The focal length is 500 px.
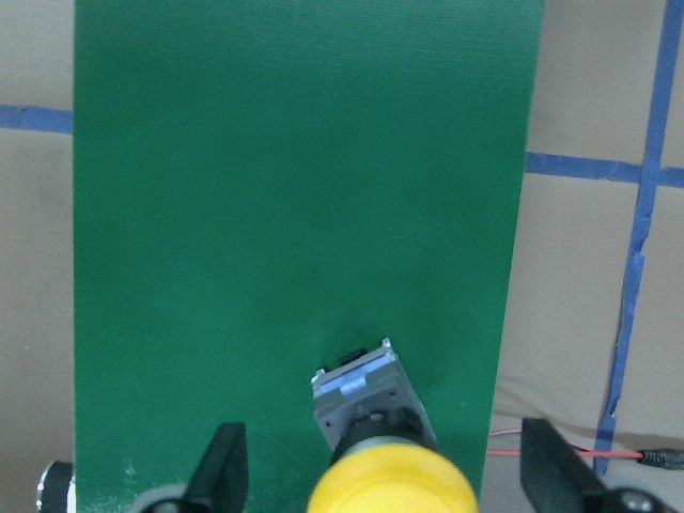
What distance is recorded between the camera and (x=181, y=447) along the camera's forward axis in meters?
0.176

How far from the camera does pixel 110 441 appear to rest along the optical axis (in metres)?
0.173

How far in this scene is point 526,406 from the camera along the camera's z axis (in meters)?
0.264

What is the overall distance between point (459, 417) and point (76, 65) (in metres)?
0.174

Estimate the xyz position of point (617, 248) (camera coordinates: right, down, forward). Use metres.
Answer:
(0.140, -0.004, 0.255)

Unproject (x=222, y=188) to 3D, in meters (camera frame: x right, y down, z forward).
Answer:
(-0.040, -0.022, 0.163)

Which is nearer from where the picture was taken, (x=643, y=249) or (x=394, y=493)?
(x=394, y=493)

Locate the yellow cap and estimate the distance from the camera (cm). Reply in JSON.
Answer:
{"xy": [390, 483], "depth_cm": 12.1}

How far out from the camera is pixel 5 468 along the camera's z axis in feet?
0.808

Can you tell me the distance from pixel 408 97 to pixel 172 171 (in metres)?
0.081

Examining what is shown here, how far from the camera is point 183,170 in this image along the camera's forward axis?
161 millimetres

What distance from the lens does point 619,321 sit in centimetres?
26.1

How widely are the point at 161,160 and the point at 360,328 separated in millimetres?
87

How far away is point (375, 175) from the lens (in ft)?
0.548

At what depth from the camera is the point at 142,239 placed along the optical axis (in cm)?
16.3

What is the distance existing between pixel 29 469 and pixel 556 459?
251mm

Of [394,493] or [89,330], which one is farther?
[89,330]

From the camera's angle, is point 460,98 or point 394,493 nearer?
point 394,493
